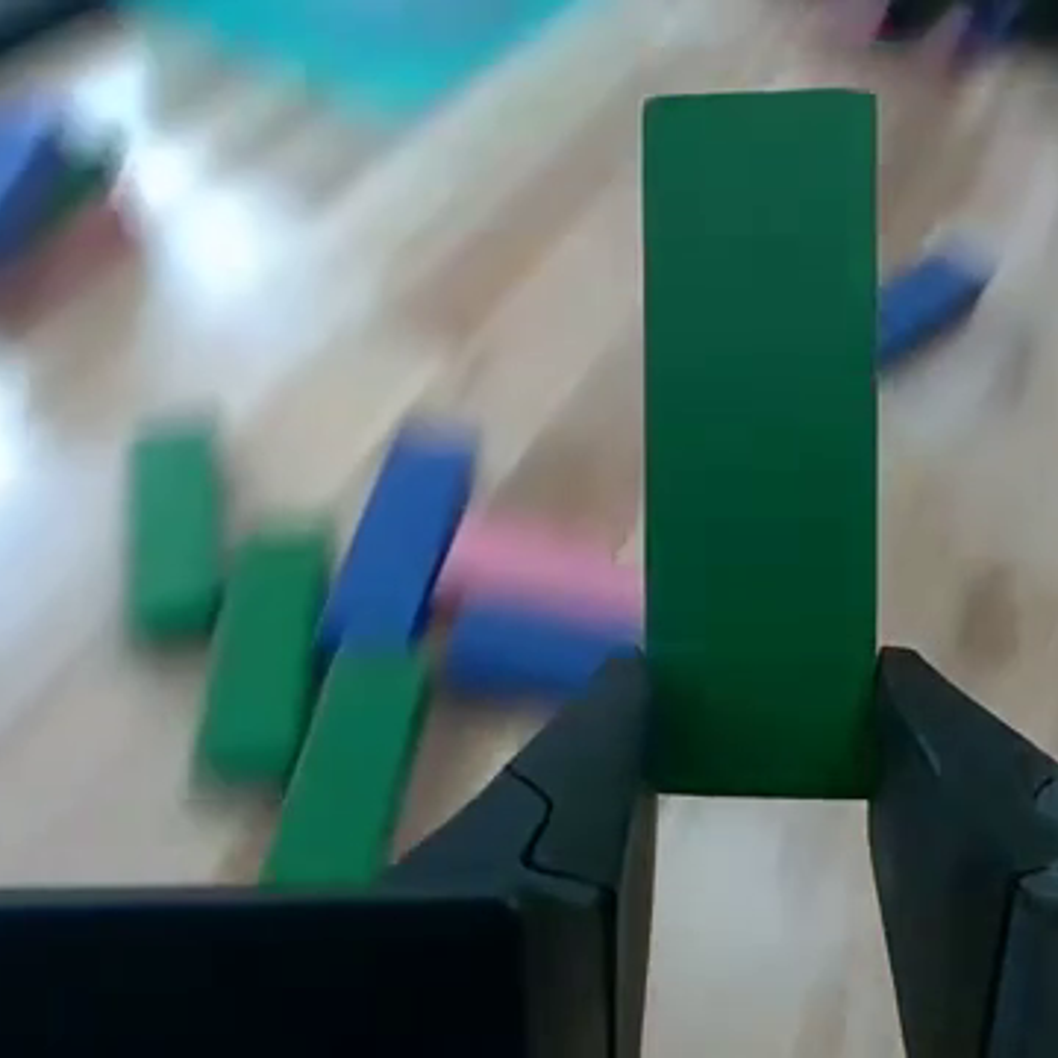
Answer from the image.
Measure the width of the green block @ (759, 157) from the image. Use m.
approximately 0.024 m
What is the direct line distance between the green block @ (759, 157) and the blue block @ (374, 618) (m)?
approximately 0.182 m
how wide would u say the blue block @ (374, 618) is
Use m.
approximately 0.026 m
I'd like to know which is nearer the camera: the blue block @ (374, 618) or the green block @ (759, 157).
the green block
Looking at this picture, how long is the green block @ (759, 157) (m)?
approximately 0.074 m
